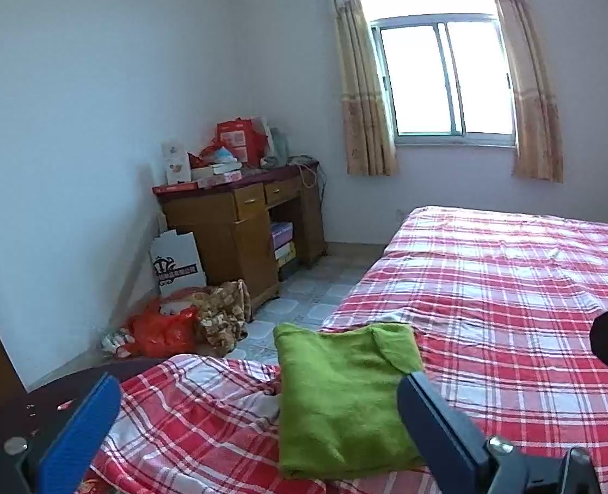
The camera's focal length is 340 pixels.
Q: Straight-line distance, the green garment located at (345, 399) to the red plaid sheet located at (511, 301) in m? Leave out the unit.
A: 0.5
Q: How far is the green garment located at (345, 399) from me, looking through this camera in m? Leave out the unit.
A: 0.4
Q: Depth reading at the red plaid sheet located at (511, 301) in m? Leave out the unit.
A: 0.6
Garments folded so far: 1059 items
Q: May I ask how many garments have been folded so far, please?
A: So far, 1059 items have been folded.
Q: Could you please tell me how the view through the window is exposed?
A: Overexposed, bright white
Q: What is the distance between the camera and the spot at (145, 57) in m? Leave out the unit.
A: 1.7
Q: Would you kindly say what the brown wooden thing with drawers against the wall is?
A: It is a wooden desk.
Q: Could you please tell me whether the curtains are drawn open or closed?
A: Drawn open
